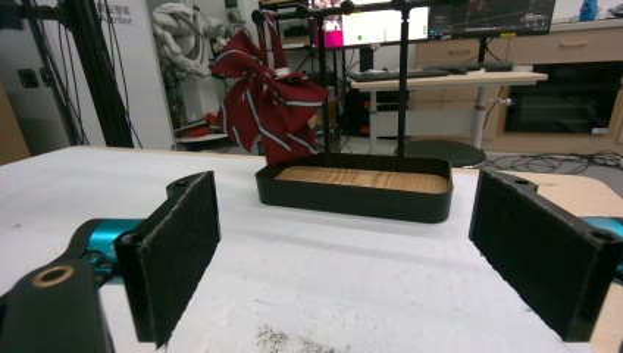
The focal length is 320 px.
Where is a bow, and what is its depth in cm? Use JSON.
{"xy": [268, 103], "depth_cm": 34.4}
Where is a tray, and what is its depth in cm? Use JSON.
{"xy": [353, 194], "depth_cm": 30.3}
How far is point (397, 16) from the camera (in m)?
1.595
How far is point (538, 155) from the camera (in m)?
2.221
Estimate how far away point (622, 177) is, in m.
1.818
